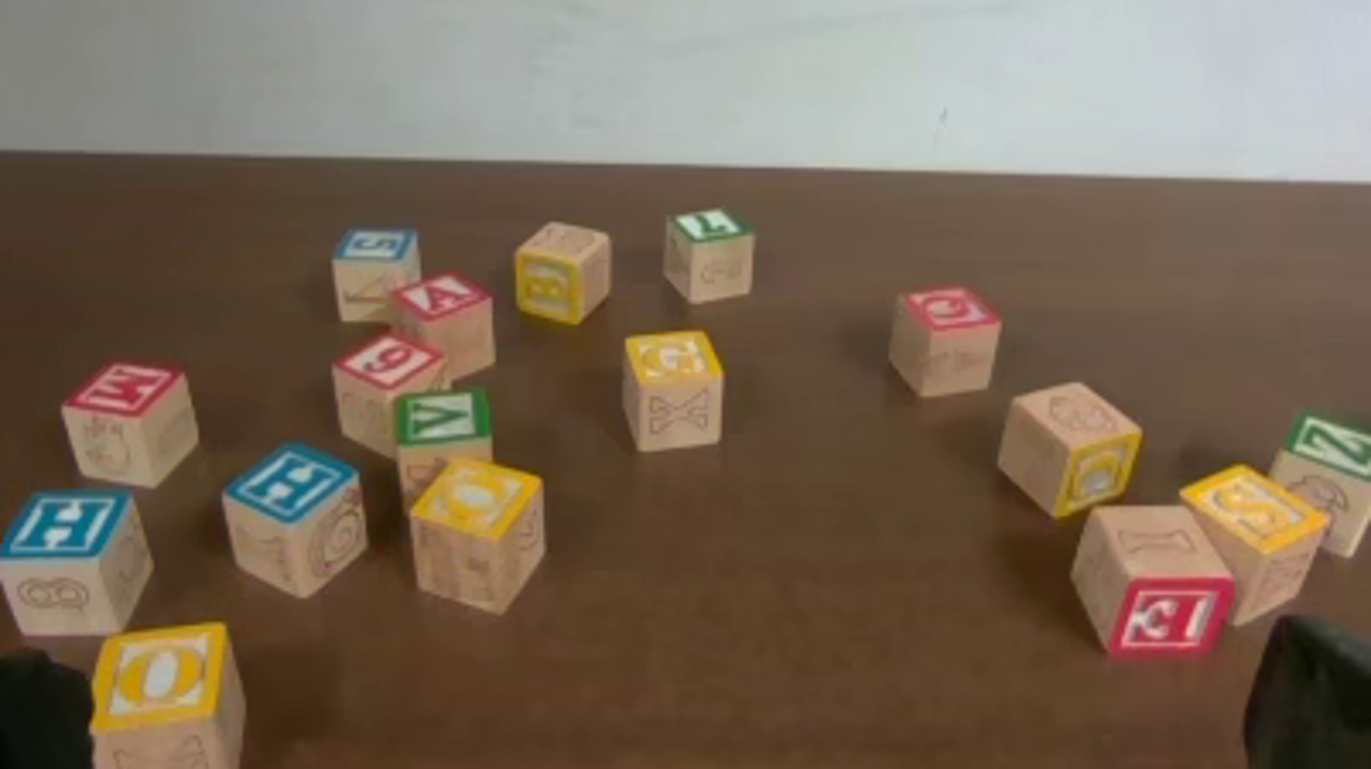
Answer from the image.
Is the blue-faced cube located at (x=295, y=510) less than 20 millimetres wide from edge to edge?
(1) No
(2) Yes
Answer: 1
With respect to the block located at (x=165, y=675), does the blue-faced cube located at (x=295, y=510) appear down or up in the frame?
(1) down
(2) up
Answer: 2
